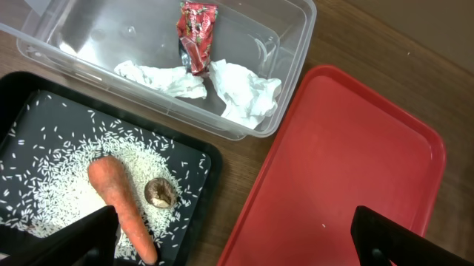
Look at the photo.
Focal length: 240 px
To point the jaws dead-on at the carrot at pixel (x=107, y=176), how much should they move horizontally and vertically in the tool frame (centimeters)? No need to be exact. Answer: left by 15, down by 9
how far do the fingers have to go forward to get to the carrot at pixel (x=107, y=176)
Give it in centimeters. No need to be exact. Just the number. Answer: 16
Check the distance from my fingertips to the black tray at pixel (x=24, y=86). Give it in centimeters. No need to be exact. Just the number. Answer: 34
